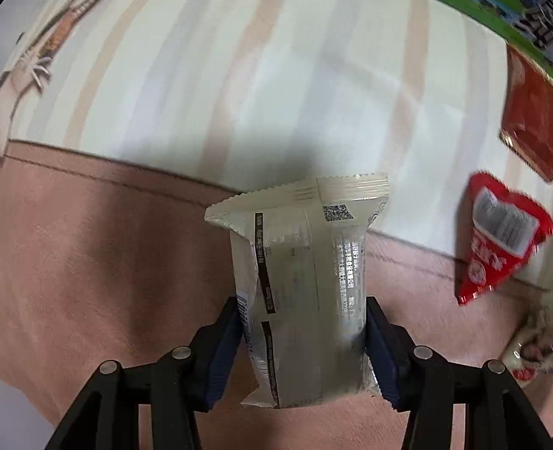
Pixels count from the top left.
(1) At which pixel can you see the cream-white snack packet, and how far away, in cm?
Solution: (303, 285), 8.7 centimeters
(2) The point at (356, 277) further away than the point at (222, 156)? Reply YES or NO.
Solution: NO
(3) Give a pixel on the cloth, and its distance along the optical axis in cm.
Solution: (222, 72), 10.5 centimeters
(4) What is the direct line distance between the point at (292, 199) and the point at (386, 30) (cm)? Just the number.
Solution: 10.3
